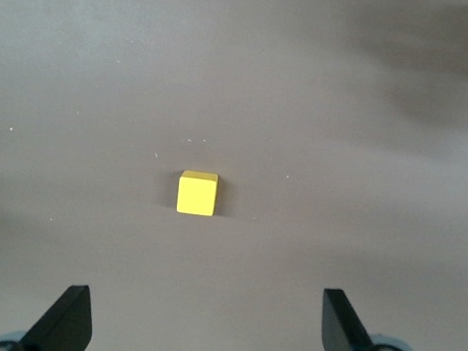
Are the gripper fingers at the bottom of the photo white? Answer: No, the gripper fingers are black.
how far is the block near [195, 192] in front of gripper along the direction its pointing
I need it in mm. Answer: 371
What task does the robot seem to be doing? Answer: Reaching to pick up a cube
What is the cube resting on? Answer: The cube is resting on a plain grey surface.
